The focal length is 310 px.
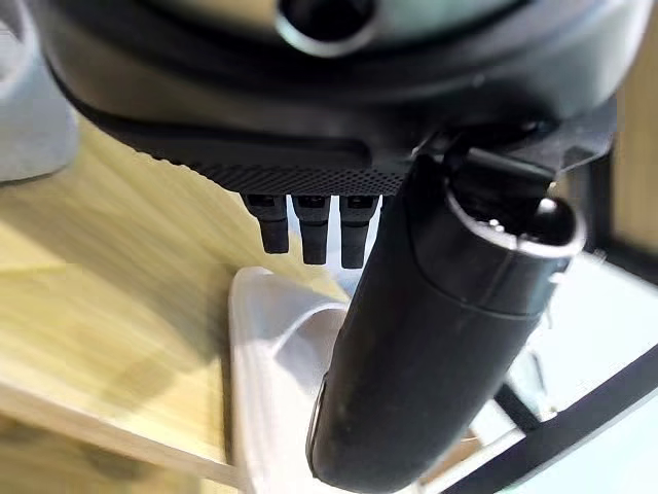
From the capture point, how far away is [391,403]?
74mm

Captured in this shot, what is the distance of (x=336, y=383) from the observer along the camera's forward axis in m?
0.085

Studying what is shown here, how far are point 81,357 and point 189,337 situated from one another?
56 millimetres

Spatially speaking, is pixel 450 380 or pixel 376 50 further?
pixel 450 380

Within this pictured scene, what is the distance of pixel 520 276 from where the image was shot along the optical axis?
0.052 meters

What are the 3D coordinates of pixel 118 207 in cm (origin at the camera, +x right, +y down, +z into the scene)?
(-14.0, -3.2, 19.4)

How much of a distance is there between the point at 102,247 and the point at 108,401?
8.2 cm

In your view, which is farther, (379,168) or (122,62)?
(379,168)

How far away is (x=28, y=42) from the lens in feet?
0.426

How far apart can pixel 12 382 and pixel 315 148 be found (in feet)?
0.396

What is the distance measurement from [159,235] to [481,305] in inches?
8.50

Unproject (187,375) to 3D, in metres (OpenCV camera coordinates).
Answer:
(-0.077, 0.058, 0.155)

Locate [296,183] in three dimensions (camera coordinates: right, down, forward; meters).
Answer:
(-0.013, -0.021, 0.086)

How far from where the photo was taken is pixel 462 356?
63 mm

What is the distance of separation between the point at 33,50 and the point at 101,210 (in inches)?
3.13

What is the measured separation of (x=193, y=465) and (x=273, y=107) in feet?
0.504

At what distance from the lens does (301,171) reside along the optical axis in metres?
0.079

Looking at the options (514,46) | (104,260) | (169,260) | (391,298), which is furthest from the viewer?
(169,260)

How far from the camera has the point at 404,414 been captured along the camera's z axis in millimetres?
74

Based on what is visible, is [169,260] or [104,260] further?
[169,260]

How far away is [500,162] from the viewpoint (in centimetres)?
5.1

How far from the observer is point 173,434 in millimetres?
131

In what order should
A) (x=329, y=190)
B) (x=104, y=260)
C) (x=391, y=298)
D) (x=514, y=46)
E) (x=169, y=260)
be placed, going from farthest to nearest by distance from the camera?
(x=169, y=260)
(x=104, y=260)
(x=329, y=190)
(x=391, y=298)
(x=514, y=46)
